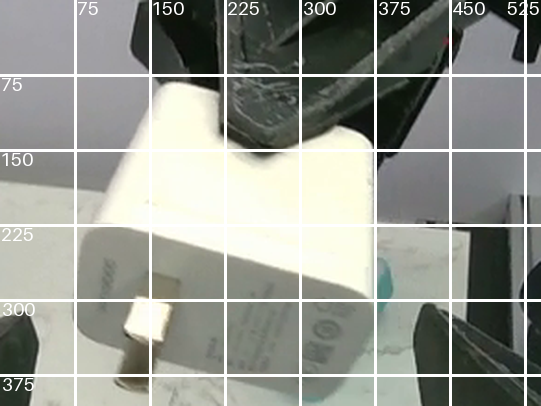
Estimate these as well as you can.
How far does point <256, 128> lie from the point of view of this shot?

0.153 meters

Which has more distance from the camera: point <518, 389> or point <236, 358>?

Point <236, 358>

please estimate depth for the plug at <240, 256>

0.129 meters

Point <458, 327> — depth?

0.126 meters

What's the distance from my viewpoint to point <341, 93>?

0.169 meters

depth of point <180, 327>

0.138 meters

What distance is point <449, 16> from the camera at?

0.193 meters

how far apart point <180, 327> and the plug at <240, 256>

0.021 meters

